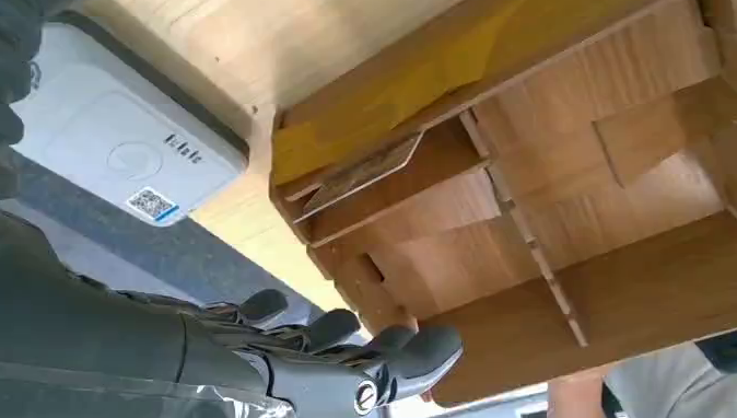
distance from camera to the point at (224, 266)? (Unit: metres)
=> 1.621 m, roughly.
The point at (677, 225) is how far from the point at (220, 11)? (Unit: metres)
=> I'd say 0.269 m.
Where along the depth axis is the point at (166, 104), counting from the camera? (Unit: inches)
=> 9.2 in.
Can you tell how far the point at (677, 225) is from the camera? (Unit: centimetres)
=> I'd estimate 27.1 cm.
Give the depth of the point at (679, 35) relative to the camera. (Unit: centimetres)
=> 19.5 cm or so.
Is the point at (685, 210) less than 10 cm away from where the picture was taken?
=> No
